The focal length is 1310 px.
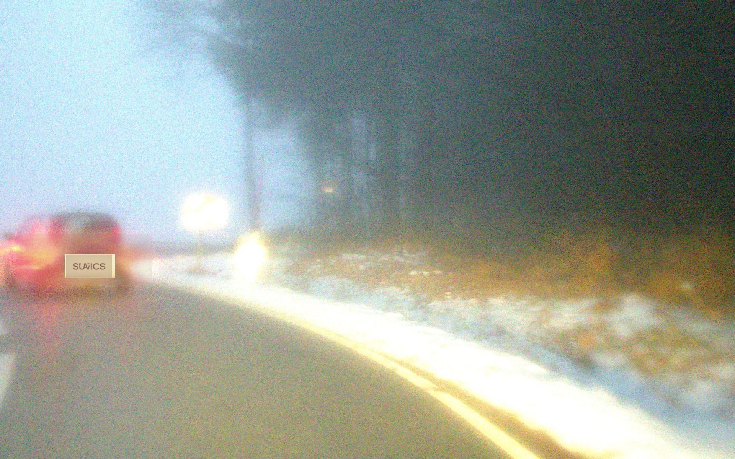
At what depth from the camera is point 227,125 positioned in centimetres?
2518

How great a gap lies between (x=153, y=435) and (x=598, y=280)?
12.0 m

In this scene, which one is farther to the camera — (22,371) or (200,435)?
(22,371)

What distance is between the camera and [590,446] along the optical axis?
768cm

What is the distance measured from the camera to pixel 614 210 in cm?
2018

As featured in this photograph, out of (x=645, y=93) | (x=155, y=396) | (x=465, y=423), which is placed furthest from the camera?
(x=645, y=93)

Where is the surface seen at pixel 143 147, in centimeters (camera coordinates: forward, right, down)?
(2495, -421, -146)

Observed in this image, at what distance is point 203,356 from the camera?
13.0 metres

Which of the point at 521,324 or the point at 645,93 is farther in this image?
the point at 645,93

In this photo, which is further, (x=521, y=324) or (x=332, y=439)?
(x=521, y=324)

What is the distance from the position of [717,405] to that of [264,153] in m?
15.0

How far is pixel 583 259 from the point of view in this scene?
23.0 meters

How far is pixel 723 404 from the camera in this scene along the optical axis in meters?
11.4

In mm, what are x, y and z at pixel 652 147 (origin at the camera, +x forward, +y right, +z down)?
(19104, 4182, -1129)

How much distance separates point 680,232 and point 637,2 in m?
3.35

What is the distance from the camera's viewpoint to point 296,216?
2536cm

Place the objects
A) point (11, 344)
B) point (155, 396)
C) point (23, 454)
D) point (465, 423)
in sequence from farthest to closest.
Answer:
point (11, 344) → point (155, 396) → point (465, 423) → point (23, 454)

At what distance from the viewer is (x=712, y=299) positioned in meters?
17.2

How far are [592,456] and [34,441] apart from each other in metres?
3.63

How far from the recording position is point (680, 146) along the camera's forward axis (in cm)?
1888

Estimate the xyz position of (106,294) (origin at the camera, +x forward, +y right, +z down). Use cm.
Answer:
(2059, -406, 109)

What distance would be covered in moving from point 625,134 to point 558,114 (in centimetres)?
227

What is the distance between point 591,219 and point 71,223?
8227 mm
